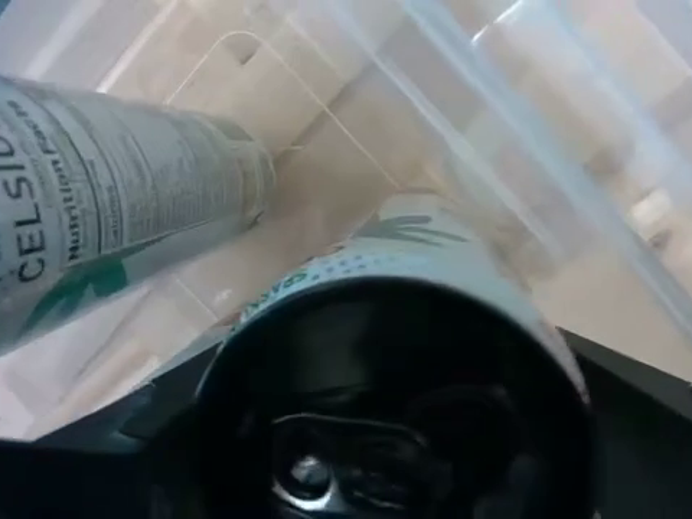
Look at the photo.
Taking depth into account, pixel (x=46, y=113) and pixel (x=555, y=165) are 18 cm apart.
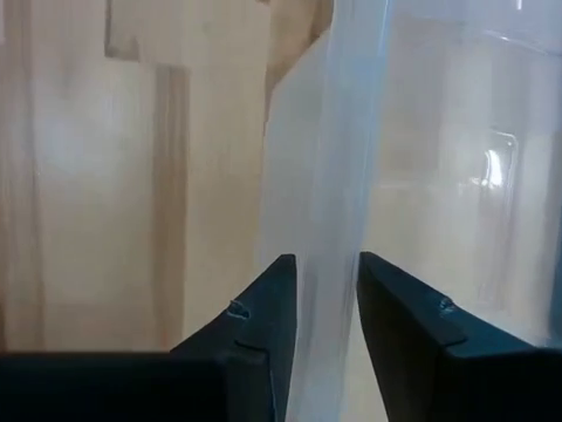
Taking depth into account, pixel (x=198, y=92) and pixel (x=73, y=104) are 6 cm apart.
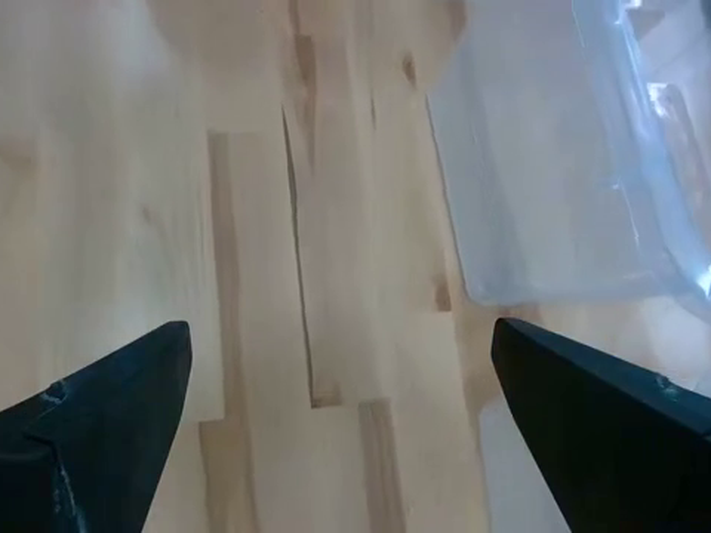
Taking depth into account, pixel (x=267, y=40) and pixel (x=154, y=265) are 15 cm apart.
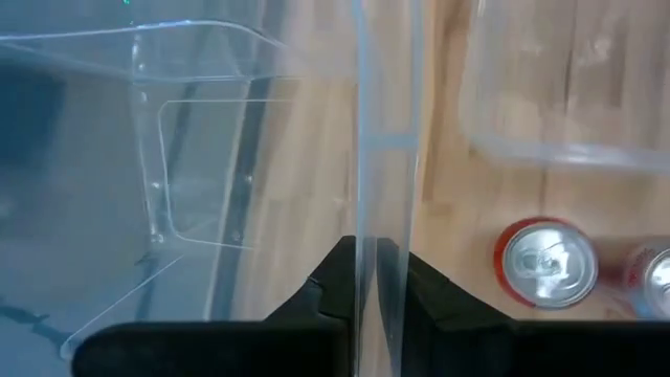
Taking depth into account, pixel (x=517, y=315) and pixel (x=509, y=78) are 24 cm apart.
